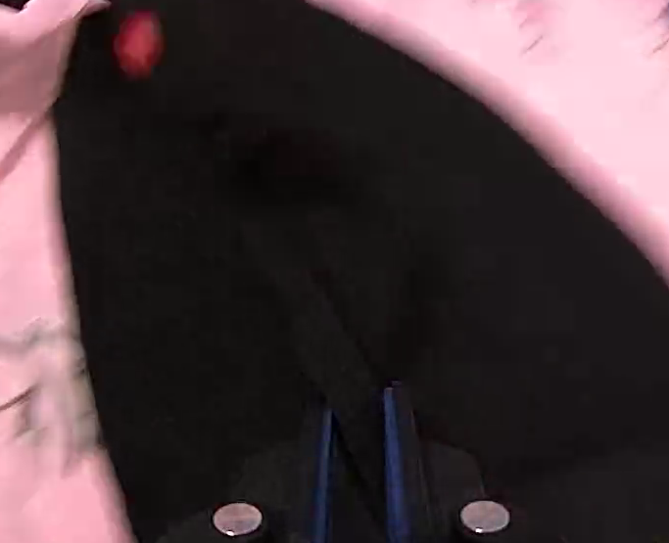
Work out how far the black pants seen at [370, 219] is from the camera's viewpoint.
Roughly 22.9 cm.
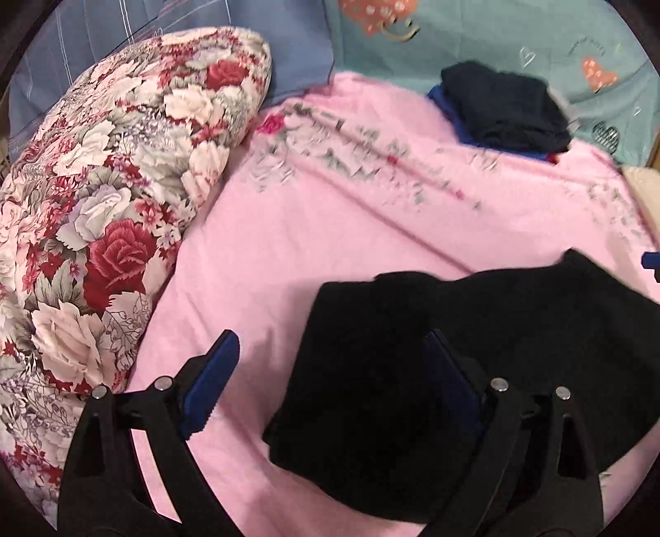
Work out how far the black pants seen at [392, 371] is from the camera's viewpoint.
Roughly 12.9 cm.
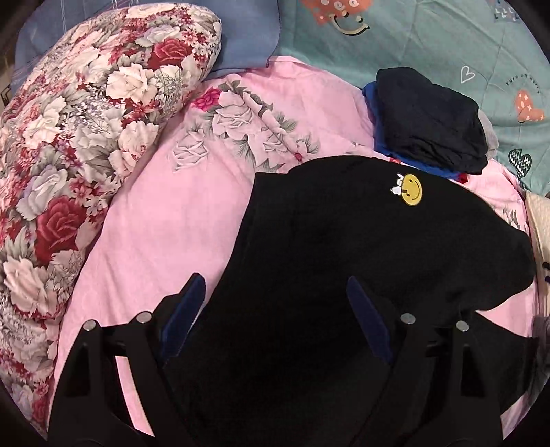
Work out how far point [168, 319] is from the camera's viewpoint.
Roughly 7.1 cm.
